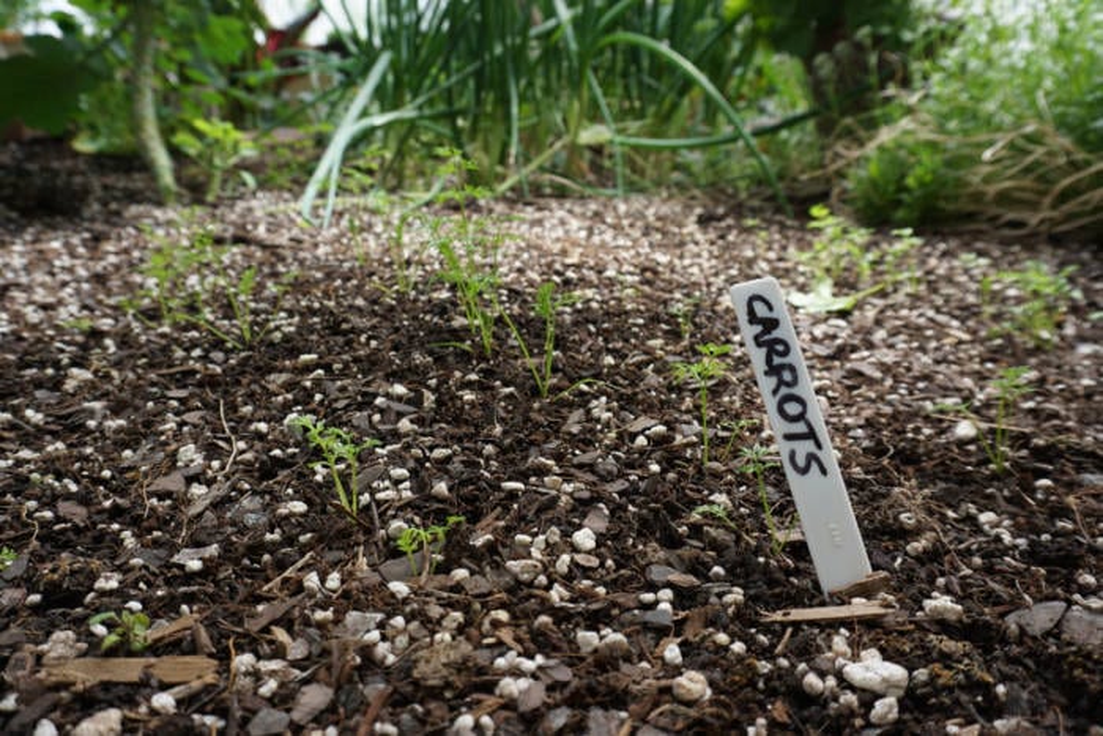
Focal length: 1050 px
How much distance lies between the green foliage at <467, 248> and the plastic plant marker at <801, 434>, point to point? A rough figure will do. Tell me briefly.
approx 0.17 metres

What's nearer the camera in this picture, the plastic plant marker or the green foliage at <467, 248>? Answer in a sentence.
That would be the plastic plant marker.

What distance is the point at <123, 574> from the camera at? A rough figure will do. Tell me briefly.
Around 0.33 metres.

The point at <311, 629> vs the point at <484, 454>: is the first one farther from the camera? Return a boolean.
False

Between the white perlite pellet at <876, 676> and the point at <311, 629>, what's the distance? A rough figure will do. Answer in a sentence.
The distance is about 0.16 metres.

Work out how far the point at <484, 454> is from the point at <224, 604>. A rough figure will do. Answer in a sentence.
It's about 0.10 metres.

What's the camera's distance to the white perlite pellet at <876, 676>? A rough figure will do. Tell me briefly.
Roughly 0.30 metres.

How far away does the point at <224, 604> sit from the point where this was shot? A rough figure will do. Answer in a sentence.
It's about 0.32 metres away.

